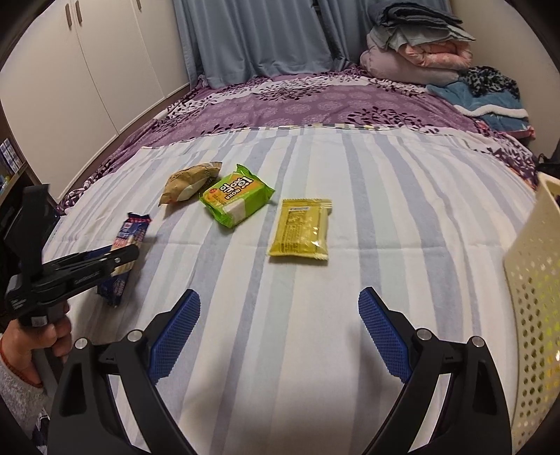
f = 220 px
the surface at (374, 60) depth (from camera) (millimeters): 827
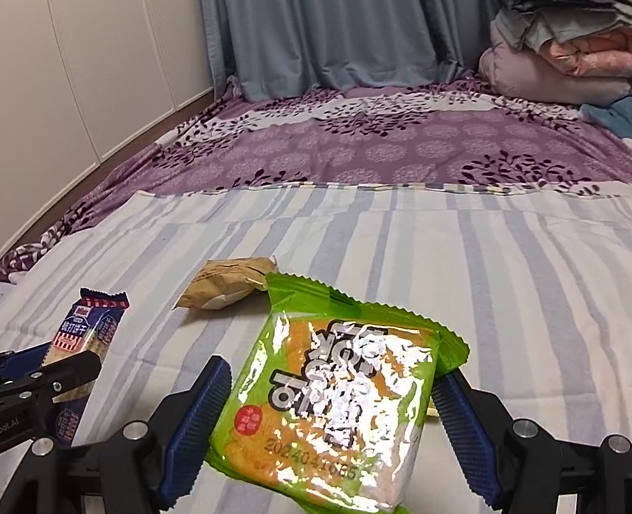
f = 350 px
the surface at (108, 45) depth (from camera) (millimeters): 809
